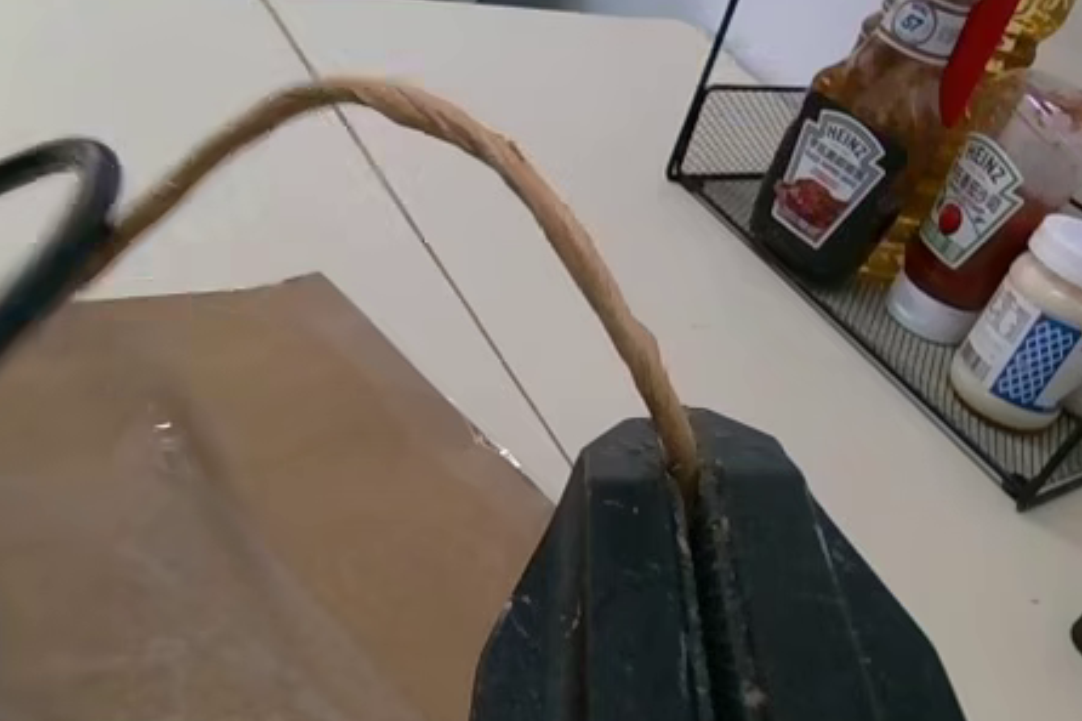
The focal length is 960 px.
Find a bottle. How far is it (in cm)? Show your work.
Location: (867, 122)
Edge pixels: (834, 66), (942, 136)
Span in the image = √((942 - 834)² + (136 - 66)²) = 129 px
Actual span ≈ 6.6 cm
Depth = focal length × actual span / span in the image = 960 × 6.6 / 129 = 49.1 cm
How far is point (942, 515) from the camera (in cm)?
41.4
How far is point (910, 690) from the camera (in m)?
0.062
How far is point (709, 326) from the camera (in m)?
0.482
